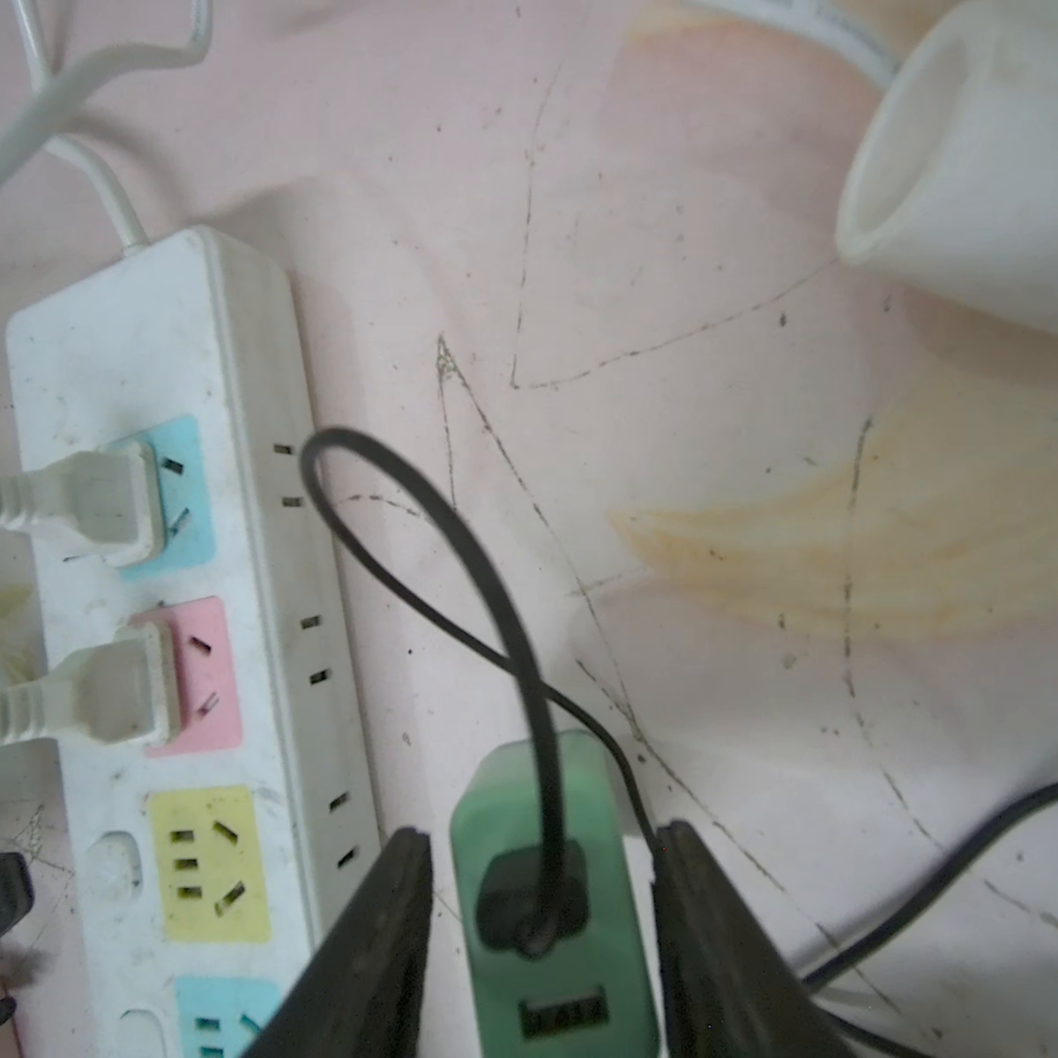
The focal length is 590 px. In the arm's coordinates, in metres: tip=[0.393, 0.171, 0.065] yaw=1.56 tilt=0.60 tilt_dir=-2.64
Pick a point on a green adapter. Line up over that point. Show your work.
Green adapter: pixel (569, 1004)
Where the gripper would land: (538, 861)
Error right in the picture: about 0.011 m
Error up in the picture: about -0.007 m
Picture right, in the arm's axes = (cos(yaw), sin(yaw)) = (cos(1.56), sin(1.56)) = (0.011, 1.000)
Picture up, in the arm's axes = (-sin(yaw), cos(yaw)) = (-1.000, 0.011)
Move = error right * picture right + error up * picture up = 0.011 * (0.011, 1.000) + (-0.007) * (-1.000, 0.011) = (0.007, 0.011) m
Target = tip + move = (0.393, 0.171) + (0.007, 0.011) = (0.400, 0.182) m
Length of the move = sqrt(0.007^2 + 0.011^2) = 0.013 m
Lined up already (within 0.02 m)? 0.013 < 0.02, so yes
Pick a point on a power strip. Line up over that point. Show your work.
Power strip: pixel (222, 828)
Where the gripper would land: (538, 861)
Error right in the picture: about -0.088 m
Error up in the picture: about -0.017 m, ignoring height (the point only appears above the landing spot because of the viewpoint)
Picture right, in the arm's axes = (cos(yaw), sin(yaw)) = (cos(1.56), sin(1.56)) = (0.011, 1.000)
Picture up, in the arm's axes = (-sin(yaw), cos(yaw)) = (-1.000, 0.011)
Move = error right * picture right + error up * picture up = -0.088 * (0.011, 1.000) + (-0.017) * (-1.000, 0.011) = (0.016, -0.088) m
Target = tip + move = (0.393, 0.171) + (0.016, -0.088) = (0.409, 0.083) m
Length of the move = sqrt(0.016^2 + (-0.088)^2) = 0.089 m
Lined up already (within 0.02 m)? 0.089 >= 0.02, so no
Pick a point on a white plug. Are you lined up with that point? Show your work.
White plug: pixel (87, 504)
Where the gripper would land: (538, 861)
Error right in the picture: about -0.114 m
Error up in the picture: about 0.056 m
Picture right, in the arm's axes = (cos(yaw), sin(yaw)) = (cos(1.56), sin(1.56)) = (0.011, 1.000)
Picture up, in the arm's axes = (-sin(yaw), cos(yaw)) = (-1.000, 0.011)
Move = error right * picture right + error up * picture up = -0.114 * (0.011, 1.000) + 0.056 * (-1.000, 0.011) = (-0.057, -0.113) m
Target = tip + move = (0.393, 0.171) + (-0.057, -0.113) = (0.336, 0.058) m
Length of the move = sqrt((-0.057)^2 + (-0.113)^2) = 0.127 m
Lined up (within 0.02 m)? 0.127 >= 0.02, so no
